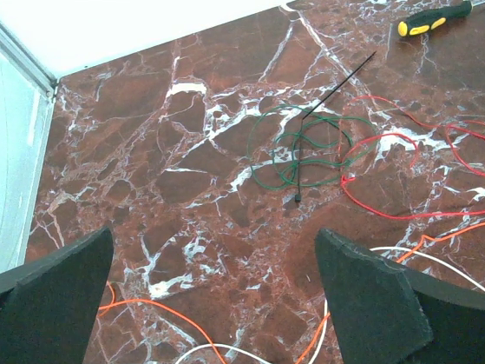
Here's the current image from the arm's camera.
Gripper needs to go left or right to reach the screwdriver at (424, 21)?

right

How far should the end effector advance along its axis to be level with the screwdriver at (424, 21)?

33.3 cm

